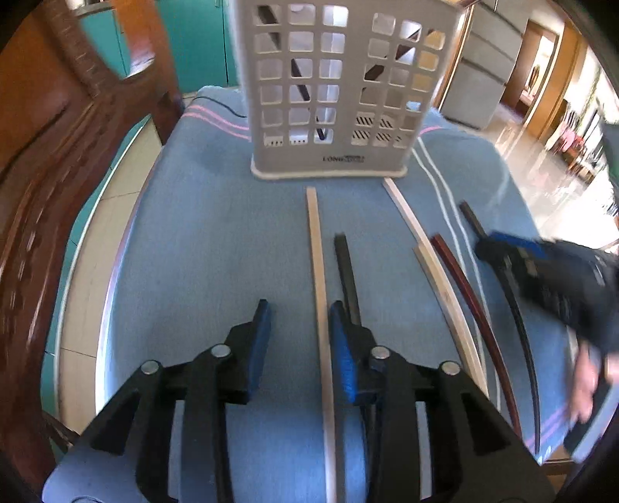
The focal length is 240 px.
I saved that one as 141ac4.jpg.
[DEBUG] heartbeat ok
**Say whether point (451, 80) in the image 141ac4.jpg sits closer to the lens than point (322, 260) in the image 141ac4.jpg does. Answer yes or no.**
No

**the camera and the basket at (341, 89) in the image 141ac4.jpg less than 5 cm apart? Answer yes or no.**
No

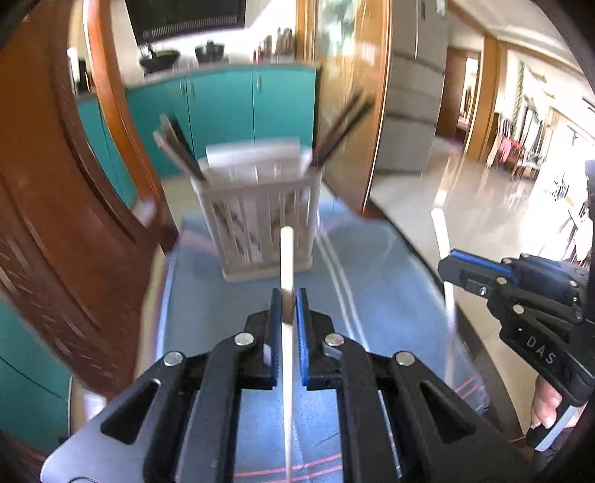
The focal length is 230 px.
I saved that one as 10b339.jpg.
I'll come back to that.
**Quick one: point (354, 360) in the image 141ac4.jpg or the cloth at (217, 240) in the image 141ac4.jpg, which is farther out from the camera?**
The cloth at (217, 240) in the image 141ac4.jpg

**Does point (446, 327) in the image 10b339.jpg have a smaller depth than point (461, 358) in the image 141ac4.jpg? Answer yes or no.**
No

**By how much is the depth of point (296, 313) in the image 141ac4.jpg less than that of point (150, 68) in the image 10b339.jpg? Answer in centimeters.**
88 cm

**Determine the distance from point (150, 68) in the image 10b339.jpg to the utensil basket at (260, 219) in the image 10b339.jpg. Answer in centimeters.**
165 cm

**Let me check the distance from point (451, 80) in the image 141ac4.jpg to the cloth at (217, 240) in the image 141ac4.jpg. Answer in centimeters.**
93 cm

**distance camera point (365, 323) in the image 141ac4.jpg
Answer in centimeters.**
12 cm

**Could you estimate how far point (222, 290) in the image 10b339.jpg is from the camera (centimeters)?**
31 cm

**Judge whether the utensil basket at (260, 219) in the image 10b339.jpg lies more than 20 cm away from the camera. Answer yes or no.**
Yes

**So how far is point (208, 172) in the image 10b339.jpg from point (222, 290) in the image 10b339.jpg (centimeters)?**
16 cm

